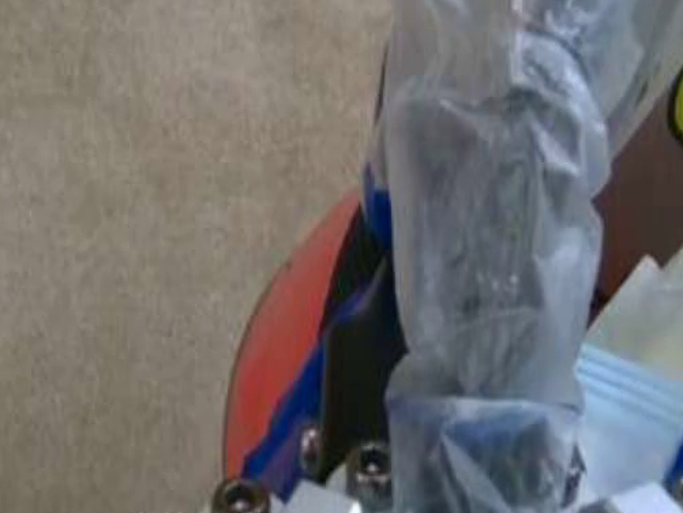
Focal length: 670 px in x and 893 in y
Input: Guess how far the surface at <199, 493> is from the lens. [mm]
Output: 474 millimeters.
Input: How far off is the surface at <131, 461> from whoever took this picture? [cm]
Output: 46.4 centimeters.
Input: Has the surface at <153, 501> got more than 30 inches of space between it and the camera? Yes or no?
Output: No.
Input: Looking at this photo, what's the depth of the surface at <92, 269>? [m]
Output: 0.505 meters.
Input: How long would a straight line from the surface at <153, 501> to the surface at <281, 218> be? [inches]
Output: 8.5 inches.
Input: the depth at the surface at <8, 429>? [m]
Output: 0.441 meters.
